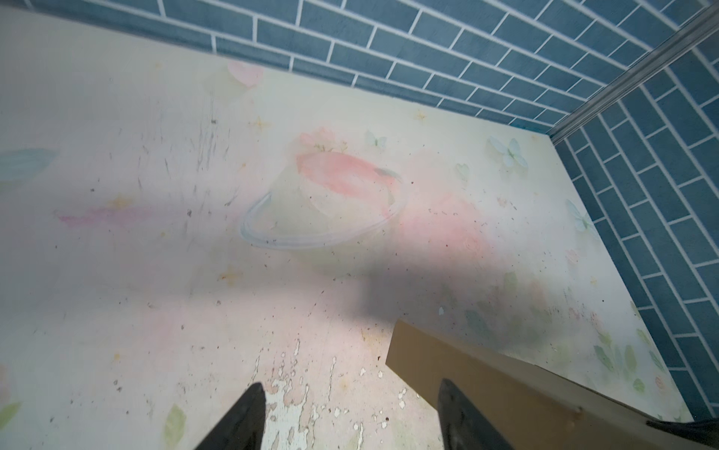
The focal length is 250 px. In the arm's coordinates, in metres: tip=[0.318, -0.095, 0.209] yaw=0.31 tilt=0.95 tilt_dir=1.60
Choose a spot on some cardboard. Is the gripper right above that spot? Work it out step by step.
Cardboard: at (545, 413)
Going straight down, the gripper lands at: (275, 379)
Offset right in the picture ≈ 0.092 m
Offset up in the picture ≈ -0.011 m
Picture right, in the arm's axes = (cos(yaw), sin(yaw)) = (cos(0.31), sin(0.31)) = (0.952, 0.305)
Picture up, in the arm's axes = (-sin(yaw), cos(yaw)) = (-0.305, 0.952)
Move = offset right × picture right + offset up × picture up = 0.092 × (0.952, 0.305) + (-0.011) × (-0.305, 0.952) = (0.091, 0.018) m
New position = tip + move = (0.318, -0.095) + (0.091, 0.018) = (0.409, -0.077) m
Length of the move = √(0.091² + 0.018²) = 0.093 m
Lined up (within 0.02 m)? 0.093 ≥ 0.02, so no
